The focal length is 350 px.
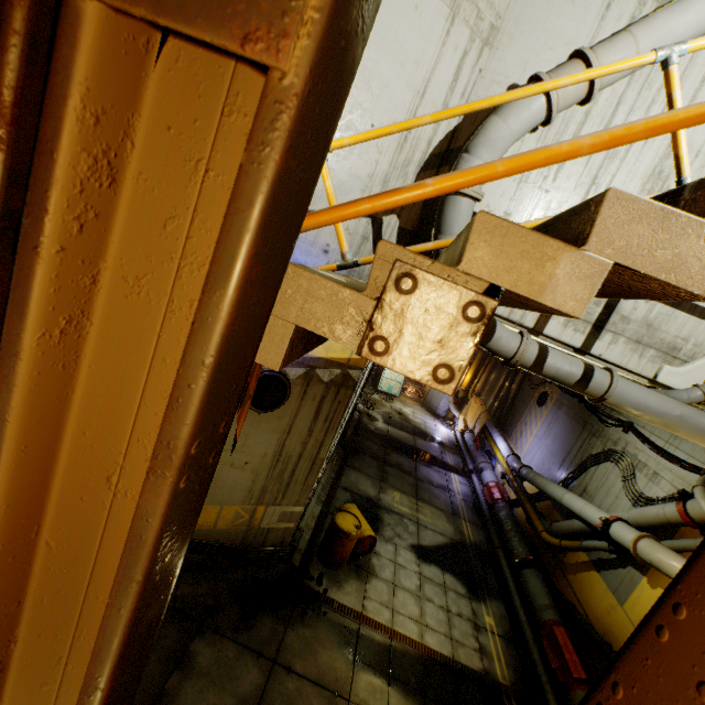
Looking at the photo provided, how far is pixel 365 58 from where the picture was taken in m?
4.86

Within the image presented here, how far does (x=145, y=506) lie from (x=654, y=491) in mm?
12299

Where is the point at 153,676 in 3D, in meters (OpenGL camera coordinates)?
(-3.16, -5.16, -5.60)

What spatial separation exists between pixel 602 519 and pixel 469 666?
461 centimetres

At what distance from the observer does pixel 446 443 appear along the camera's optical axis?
20156 millimetres

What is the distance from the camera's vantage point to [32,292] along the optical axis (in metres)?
0.78

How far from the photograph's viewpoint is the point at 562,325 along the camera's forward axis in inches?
237

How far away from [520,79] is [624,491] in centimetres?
1080

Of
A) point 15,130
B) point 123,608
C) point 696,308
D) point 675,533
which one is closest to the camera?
point 15,130

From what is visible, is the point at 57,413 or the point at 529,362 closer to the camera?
the point at 57,413

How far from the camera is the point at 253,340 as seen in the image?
0.93 metres

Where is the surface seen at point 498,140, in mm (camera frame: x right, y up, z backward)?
(1922, 2792, -4641)

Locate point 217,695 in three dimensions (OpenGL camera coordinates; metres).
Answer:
(-2.18, -5.54, -5.70)

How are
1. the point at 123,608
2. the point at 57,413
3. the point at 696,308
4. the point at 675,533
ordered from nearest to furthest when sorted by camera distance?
the point at 123,608 < the point at 57,413 < the point at 696,308 < the point at 675,533

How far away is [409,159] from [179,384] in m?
5.94

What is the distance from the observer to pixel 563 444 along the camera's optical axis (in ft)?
45.5

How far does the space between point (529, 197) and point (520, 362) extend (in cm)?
271

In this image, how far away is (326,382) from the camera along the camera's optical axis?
6.59 m

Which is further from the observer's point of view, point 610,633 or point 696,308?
point 610,633

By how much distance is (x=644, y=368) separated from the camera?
594cm

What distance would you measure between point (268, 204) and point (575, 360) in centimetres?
623

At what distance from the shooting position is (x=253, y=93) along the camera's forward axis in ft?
2.62

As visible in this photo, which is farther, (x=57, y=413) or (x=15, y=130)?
(x=57, y=413)
